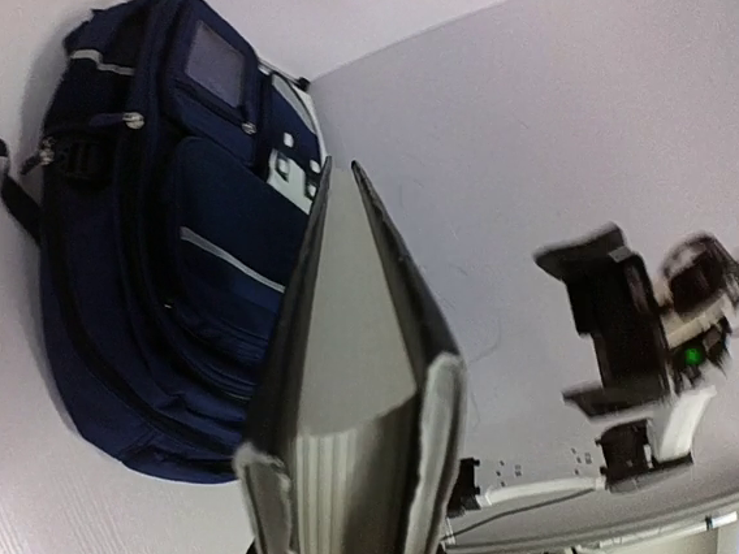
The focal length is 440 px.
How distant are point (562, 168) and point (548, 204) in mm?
70

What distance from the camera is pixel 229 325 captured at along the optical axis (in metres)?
0.277

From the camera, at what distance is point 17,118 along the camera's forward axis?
26.7 cm

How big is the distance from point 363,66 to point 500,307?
0.546m

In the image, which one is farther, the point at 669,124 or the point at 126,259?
the point at 669,124

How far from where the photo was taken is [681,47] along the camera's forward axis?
60.1 centimetres

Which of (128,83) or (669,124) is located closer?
(128,83)

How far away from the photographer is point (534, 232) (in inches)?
29.32

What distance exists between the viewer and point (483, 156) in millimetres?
767

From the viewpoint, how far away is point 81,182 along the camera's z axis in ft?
0.847

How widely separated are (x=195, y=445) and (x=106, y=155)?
215mm

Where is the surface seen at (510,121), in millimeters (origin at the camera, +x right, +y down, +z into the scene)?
(257, -279, 742)

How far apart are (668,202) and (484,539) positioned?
753 mm

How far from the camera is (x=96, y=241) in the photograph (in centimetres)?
24.8

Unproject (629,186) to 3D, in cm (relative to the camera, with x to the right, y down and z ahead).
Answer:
(45.4, -15.4, 67.3)

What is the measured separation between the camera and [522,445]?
77.5 centimetres

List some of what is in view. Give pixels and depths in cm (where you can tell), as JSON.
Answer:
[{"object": "book", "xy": [355, 380]}, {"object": "bag", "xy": [142, 263], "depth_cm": 24.3}]

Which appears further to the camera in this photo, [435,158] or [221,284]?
[435,158]
